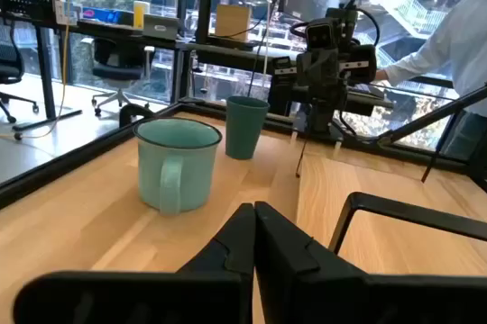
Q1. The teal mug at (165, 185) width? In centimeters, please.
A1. 9.2 centimeters

